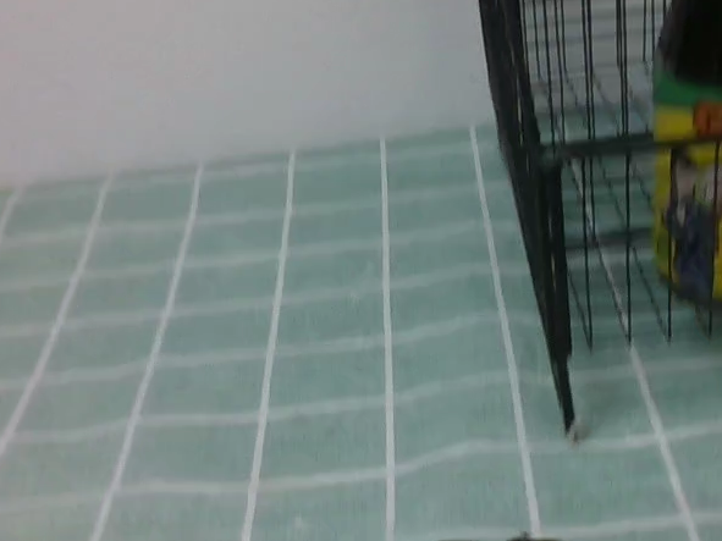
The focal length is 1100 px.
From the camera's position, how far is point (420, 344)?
43.4 centimetres

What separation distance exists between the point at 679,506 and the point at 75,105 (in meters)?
0.387

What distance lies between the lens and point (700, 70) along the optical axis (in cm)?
33.3

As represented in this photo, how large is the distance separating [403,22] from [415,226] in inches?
4.77

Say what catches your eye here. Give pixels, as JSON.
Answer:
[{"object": "rack", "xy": [530, 175]}]

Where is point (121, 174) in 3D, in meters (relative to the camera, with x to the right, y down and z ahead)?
(-0.126, -0.050, 0.606)

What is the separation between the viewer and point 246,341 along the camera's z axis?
1.487ft

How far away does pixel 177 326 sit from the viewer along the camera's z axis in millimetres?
469

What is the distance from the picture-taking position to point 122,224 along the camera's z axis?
0.556 meters

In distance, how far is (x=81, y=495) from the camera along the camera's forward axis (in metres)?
0.386

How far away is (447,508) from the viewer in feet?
1.161

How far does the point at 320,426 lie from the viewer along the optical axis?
0.399 meters

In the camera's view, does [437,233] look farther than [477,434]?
Yes

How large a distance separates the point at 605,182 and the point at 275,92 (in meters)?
0.184

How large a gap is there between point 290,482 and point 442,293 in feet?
0.402

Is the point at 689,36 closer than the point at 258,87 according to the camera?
Yes

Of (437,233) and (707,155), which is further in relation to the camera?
(437,233)

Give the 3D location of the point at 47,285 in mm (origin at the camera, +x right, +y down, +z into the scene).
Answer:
(-140, 7, 514)
